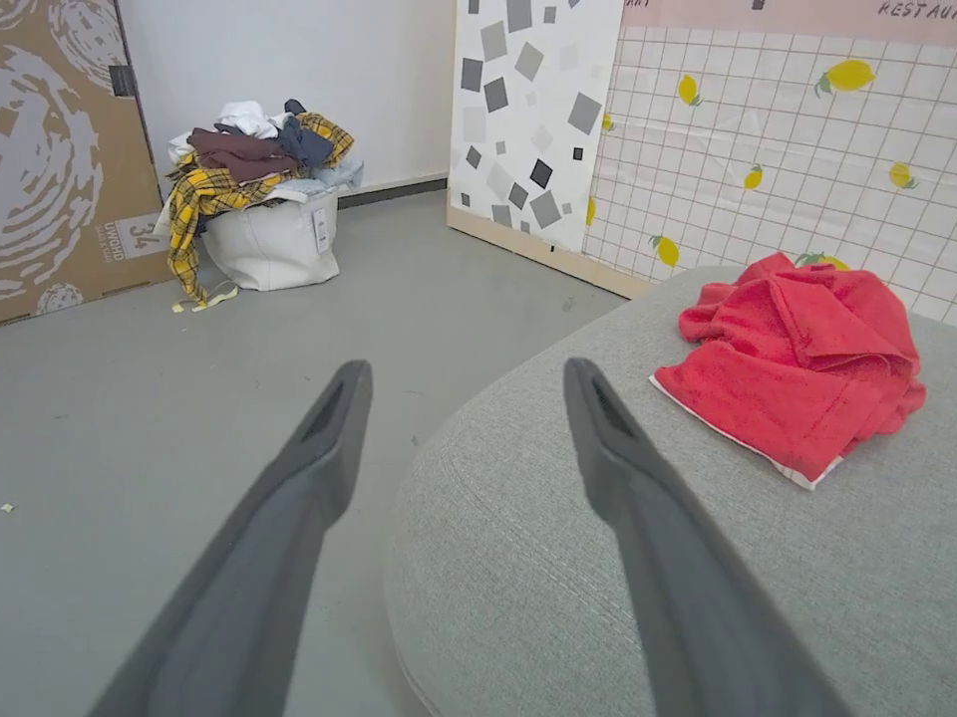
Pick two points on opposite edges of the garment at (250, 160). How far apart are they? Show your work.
Physical size ≈ 21.5 cm
Edge pixels: (196, 151), (295, 168)
Size in the image = √((295 - 196)² + (168 - 151)²) = 100 px
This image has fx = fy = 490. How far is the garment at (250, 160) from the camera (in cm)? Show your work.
Distance from the camera = focal length · physical size / size in the image = 490 · 21.5 / 100 = 105.3 cm
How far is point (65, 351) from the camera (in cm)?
104.1
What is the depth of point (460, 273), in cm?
139.5
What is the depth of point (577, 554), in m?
0.26
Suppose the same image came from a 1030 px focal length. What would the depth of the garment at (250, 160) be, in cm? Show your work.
Distance from the camera = focal length · physical size / size in the image = 1030 · 21.5 / 100 = 221.4 cm
